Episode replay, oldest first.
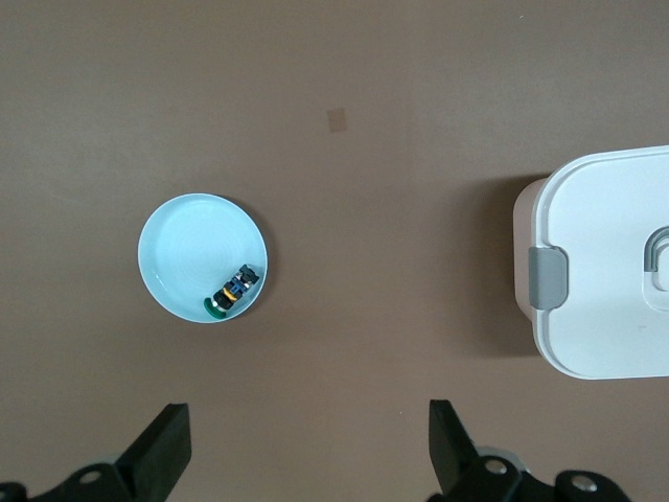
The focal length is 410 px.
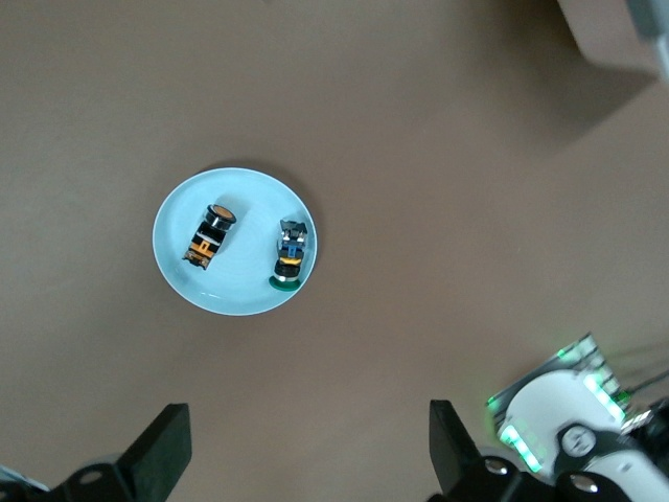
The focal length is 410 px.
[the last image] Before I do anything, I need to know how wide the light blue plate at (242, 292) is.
18.4 centimetres

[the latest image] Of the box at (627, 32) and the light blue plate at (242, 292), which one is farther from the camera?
the light blue plate

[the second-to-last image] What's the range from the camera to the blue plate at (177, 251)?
58.1 centimetres

